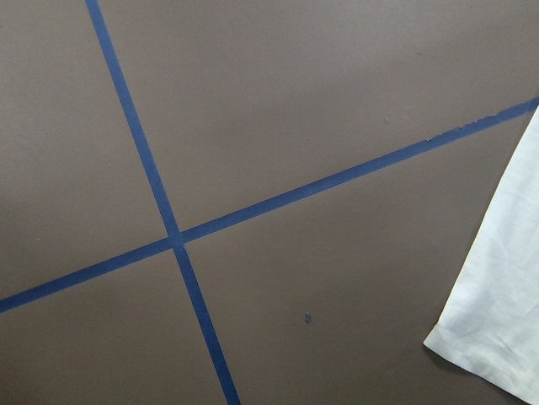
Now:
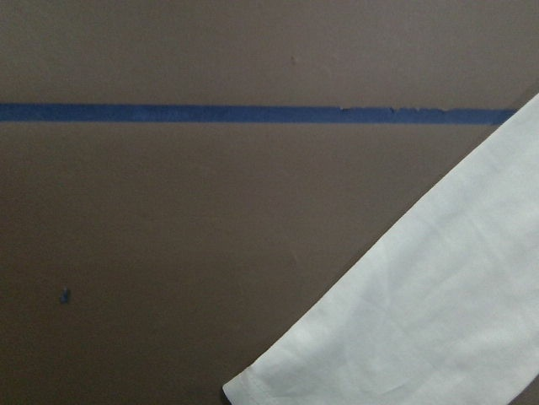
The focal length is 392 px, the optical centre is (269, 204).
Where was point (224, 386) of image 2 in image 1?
[424, 341]
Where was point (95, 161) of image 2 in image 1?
[293, 229]
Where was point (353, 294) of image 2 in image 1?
[482, 256]
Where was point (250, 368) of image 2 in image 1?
[438, 324]
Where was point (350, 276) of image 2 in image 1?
[476, 245]
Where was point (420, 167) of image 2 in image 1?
[493, 159]
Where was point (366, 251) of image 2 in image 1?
[479, 225]
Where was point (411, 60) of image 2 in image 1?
[459, 93]
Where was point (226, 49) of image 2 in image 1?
[343, 131]
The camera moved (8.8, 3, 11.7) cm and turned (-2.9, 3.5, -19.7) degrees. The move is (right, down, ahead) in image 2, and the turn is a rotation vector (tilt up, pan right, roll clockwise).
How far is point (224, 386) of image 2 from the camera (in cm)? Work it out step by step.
In image 1: (424, 341)
Lens distortion: small
Corrected for the turn = (424, 341) rotated by (2.9, -3.5, 19.7) degrees = (345, 356)
Parallax in x = 345 - 224 = 121 px
Pixels from centre = 345 - 269 = 76 px
Depth = (focal length · move right - pixels from centre · move ahead) / parallax = (392 · 8.8 - 76 · 11.7) / 121 = (3449.6 - 889.2) / 121 = 2560.4 / 121 = 21.2 cm
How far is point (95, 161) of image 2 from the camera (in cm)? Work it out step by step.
In image 1: (293, 229)
Lens distortion: small
Corrected for the turn = (293, 229) rotated by (2.9, -3.5, 19.7) degrees = (263, 212)
Parallax in x = 263 - 95 = 168 px
Pixels from centre = 263 - 269 = -6 px
Depth = (focal length · move right - pixels from centre · move ahead) / parallax = (392 · 8.8 - (-6) · 11.7) / 168 = (3449.6 - (-70.2)) / 168 = 3519.8 / 168 = 21.0 cm
